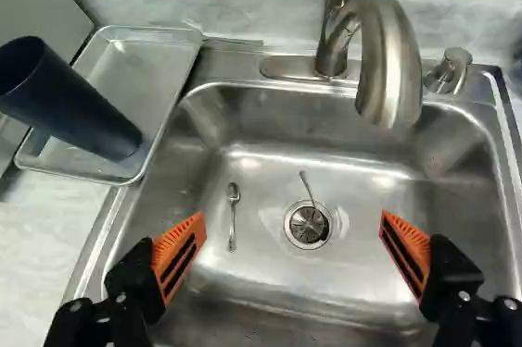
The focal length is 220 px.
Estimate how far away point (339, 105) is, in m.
0.414
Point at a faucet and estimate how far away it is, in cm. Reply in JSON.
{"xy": [389, 83], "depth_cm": 16.4}
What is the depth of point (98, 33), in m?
0.444
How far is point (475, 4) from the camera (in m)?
0.343
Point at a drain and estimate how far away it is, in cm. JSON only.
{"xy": [307, 226], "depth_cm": 52.6}
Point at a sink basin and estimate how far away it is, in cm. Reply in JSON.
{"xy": [317, 304], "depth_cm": 45.7}
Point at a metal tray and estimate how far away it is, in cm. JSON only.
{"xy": [138, 67], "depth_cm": 44.4}
